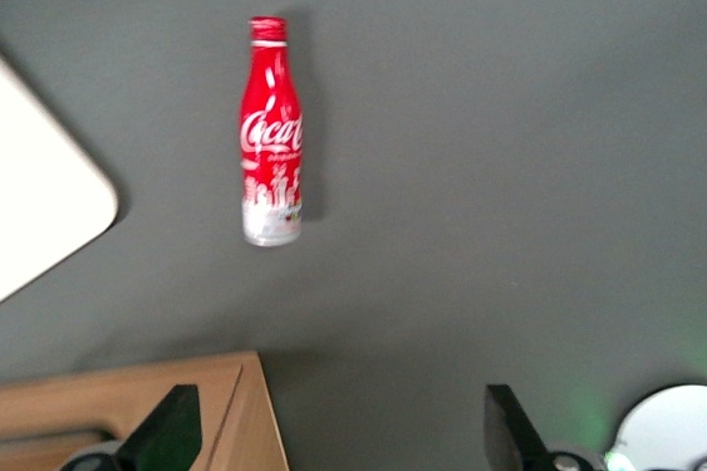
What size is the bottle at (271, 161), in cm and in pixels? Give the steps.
True size ~ 18.6 cm
Opposite edges: (271, 16), (271, 245)
Size in pixels = 245 - 16 = 229 px
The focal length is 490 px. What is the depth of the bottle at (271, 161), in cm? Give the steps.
Distance from the camera = focal length * true size / size in pixels = 490 * 18.6 / 229 = 39.8 cm
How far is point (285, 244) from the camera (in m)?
0.47
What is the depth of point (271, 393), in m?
0.54
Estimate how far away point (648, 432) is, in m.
0.56
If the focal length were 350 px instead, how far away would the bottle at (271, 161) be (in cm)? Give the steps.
Distance from the camera = focal length * true size / size in pixels = 350 * 18.6 / 229 = 28.4 cm
